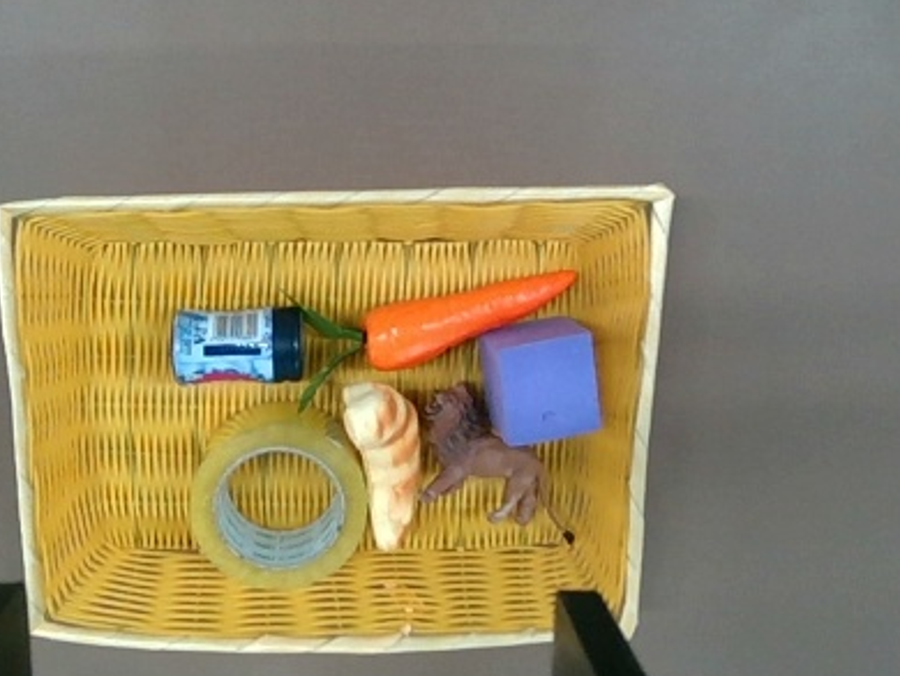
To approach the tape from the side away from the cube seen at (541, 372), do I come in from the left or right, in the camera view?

Left

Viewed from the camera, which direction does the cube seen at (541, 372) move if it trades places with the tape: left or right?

Left

